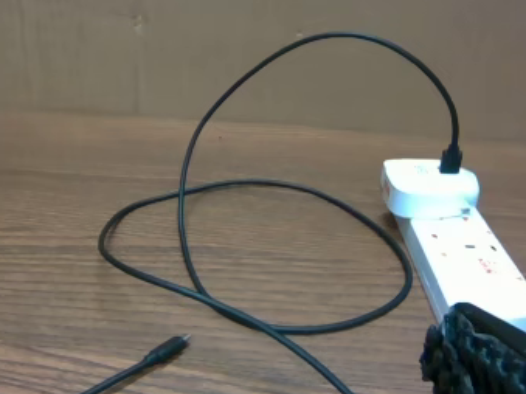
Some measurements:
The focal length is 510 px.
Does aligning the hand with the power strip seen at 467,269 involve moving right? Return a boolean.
true
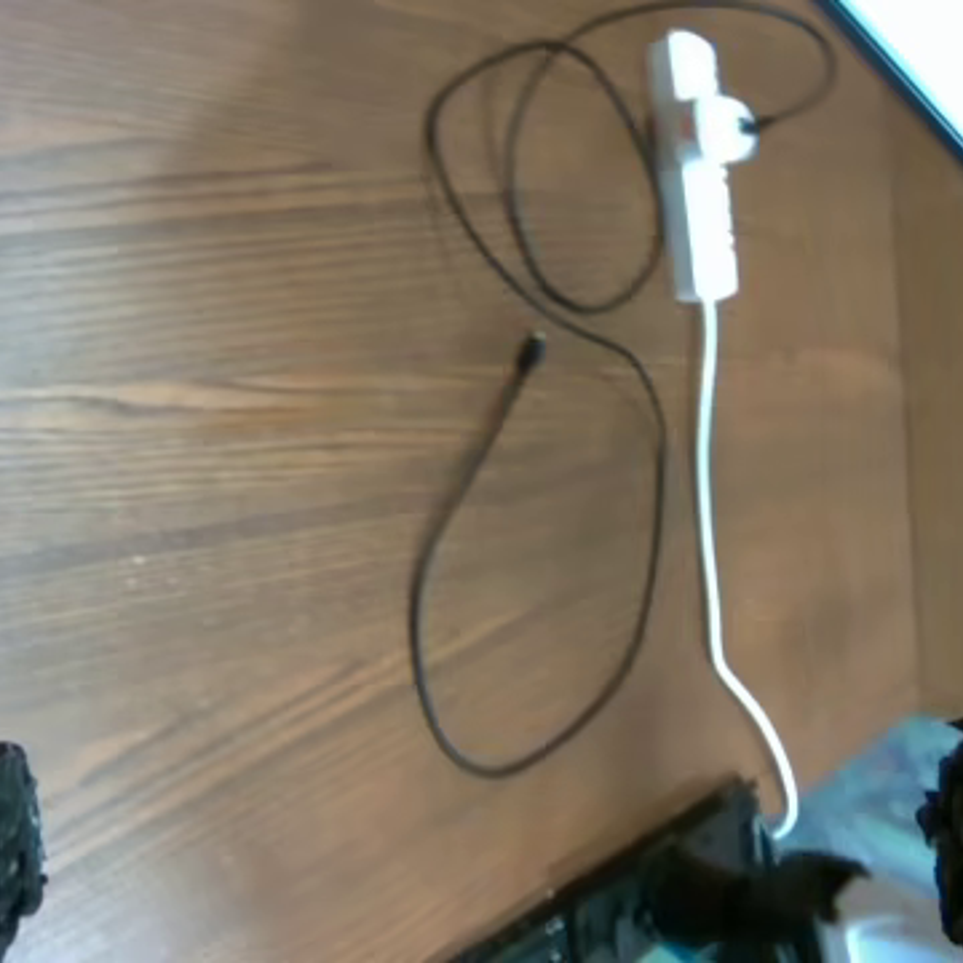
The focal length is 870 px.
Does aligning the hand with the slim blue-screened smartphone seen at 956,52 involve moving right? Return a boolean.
true
